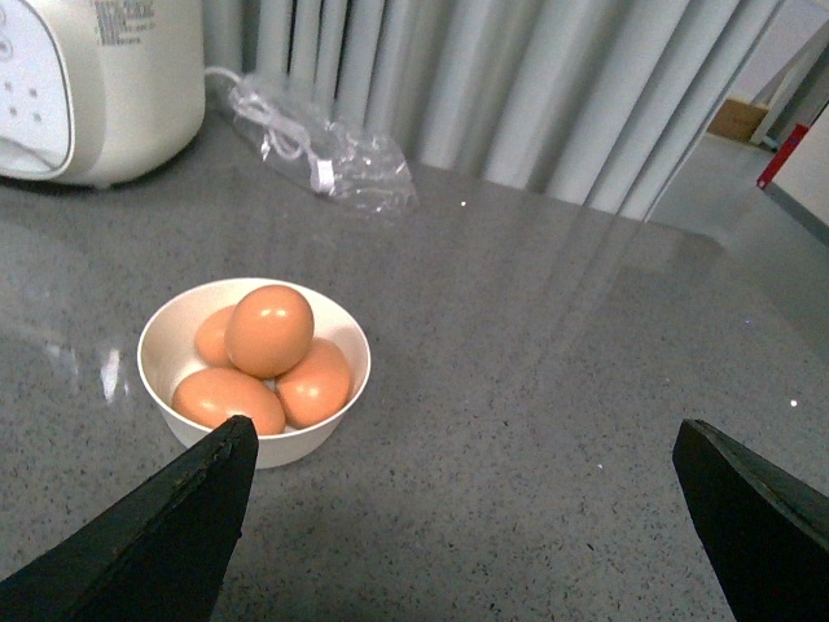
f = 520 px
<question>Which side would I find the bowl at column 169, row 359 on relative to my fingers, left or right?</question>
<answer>left</answer>
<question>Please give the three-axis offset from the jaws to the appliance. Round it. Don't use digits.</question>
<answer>left by twenty-three centimetres, up by four centimetres, forward by thirty-two centimetres</answer>
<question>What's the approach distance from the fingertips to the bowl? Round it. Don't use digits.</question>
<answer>sixteen centimetres</answer>
